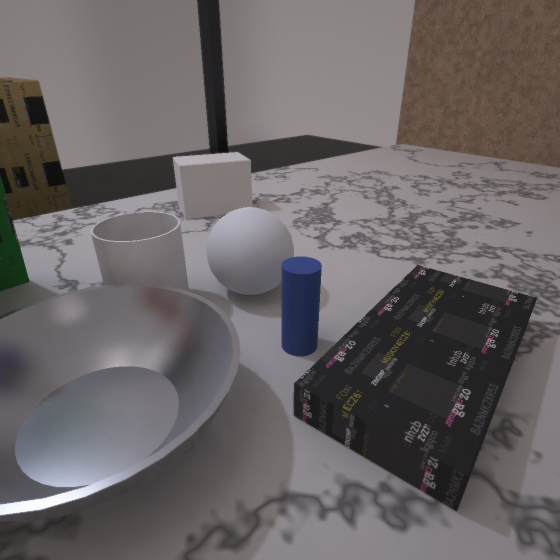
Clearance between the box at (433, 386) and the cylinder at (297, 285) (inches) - 0.7 inches
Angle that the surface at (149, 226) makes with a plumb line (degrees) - 0°
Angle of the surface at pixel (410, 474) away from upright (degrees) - 0°
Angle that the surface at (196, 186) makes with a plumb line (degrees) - 0°
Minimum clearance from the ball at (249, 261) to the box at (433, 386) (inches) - 2.4 inches
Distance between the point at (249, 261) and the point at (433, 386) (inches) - 4.8 inches
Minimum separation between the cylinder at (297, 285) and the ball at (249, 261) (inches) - 1.2 inches
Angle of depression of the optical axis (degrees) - 29°
